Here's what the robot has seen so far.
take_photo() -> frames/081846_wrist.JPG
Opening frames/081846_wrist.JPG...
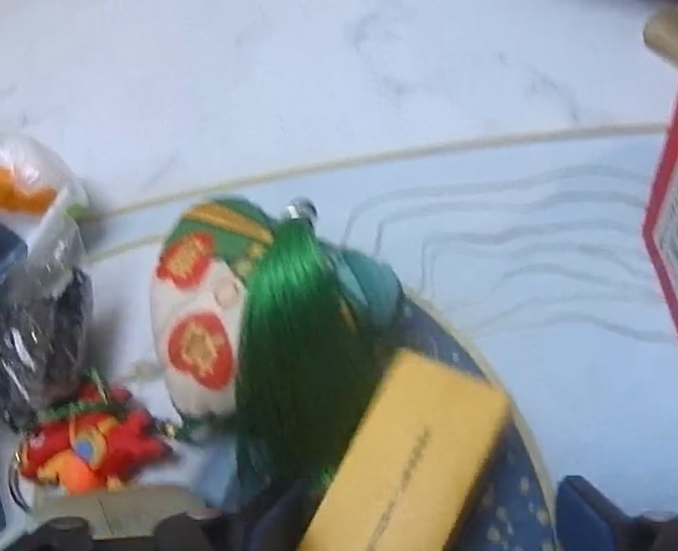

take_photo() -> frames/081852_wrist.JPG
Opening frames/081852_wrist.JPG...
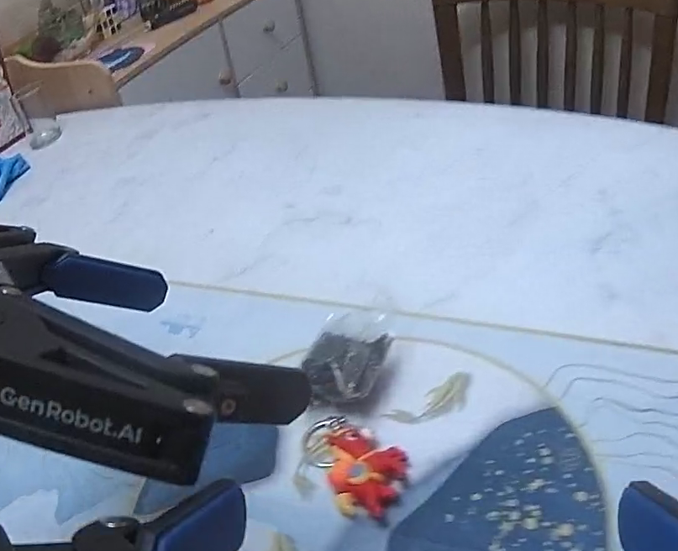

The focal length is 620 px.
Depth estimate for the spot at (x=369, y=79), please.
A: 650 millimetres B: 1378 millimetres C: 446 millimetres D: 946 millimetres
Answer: B
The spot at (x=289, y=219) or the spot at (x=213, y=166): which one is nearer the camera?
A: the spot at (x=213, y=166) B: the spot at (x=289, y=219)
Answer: B
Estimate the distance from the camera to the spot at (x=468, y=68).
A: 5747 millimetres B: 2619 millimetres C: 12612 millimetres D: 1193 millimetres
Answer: D
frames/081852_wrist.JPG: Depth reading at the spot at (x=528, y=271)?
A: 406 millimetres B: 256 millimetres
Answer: A
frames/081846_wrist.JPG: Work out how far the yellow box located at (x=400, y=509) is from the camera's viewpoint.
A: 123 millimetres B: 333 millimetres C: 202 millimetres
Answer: A
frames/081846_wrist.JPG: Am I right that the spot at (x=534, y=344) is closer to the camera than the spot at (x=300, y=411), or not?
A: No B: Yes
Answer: A
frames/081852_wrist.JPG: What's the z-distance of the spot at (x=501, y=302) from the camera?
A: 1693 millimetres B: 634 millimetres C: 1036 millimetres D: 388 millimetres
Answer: D
